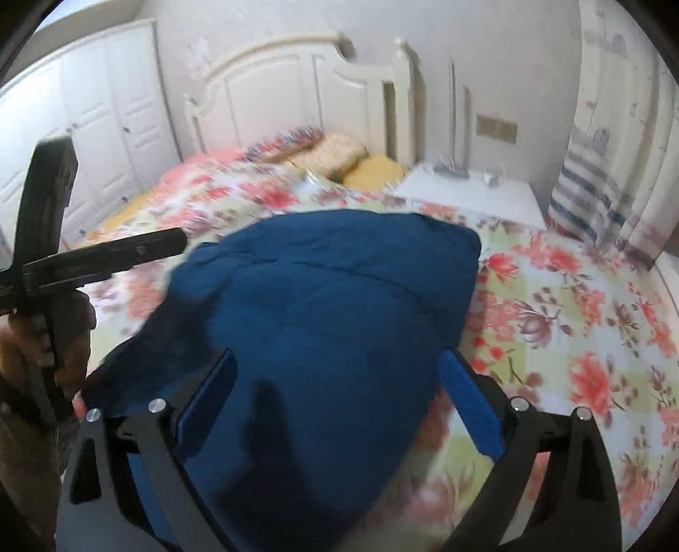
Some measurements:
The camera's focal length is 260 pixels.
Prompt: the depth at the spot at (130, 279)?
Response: The depth of the spot at (130, 279) is 32.4 cm.

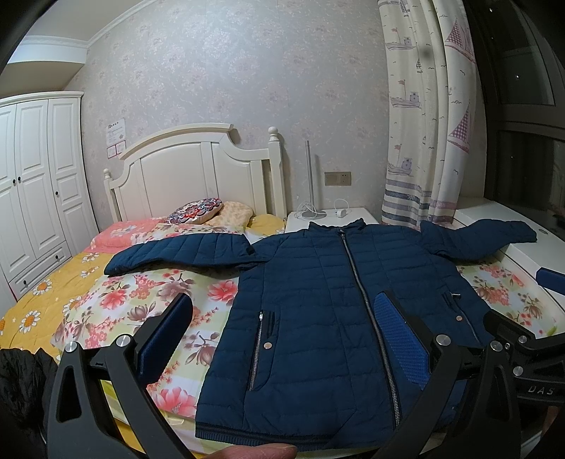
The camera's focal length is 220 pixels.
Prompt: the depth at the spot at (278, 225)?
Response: The depth of the spot at (278, 225) is 126.7 cm.

